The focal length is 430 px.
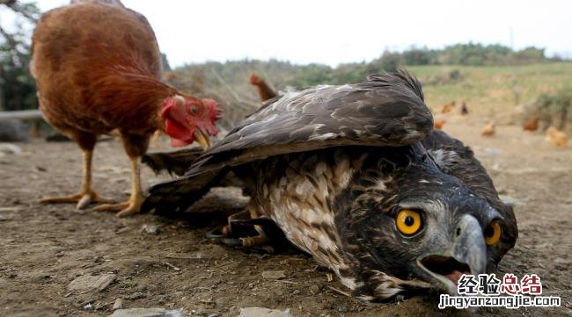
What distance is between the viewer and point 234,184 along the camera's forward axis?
297cm

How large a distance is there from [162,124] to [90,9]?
1145mm

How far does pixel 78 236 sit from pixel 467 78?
15955mm

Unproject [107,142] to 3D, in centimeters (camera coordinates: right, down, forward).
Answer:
(-389, -35, 945)

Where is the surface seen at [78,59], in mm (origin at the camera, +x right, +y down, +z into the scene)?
(-1577, -757, 3291)

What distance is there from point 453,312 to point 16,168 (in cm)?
563

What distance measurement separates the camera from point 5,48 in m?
7.77

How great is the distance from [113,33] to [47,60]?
1.77 ft

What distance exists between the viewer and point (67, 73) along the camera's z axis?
10.8 ft

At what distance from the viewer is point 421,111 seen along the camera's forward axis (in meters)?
1.82

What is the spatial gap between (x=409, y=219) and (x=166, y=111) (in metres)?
2.21

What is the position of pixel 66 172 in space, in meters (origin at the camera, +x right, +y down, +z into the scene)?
(-2.81, 0.18, 5.54)

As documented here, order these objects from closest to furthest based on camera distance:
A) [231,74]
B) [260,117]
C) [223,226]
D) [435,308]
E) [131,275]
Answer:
[435,308] < [131,275] < [260,117] < [223,226] < [231,74]

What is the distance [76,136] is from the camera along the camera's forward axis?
12.5 feet

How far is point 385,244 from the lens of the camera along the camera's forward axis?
5.56 ft

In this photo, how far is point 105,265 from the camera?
7.22 ft

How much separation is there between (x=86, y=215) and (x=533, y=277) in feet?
9.90

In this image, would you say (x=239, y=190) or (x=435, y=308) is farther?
(x=239, y=190)

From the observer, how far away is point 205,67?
28.4 feet

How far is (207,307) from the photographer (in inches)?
71.0

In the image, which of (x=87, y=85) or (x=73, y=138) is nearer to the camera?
(x=87, y=85)

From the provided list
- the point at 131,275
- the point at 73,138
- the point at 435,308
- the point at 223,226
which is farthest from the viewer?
the point at 73,138

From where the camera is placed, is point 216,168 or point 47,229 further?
point 47,229
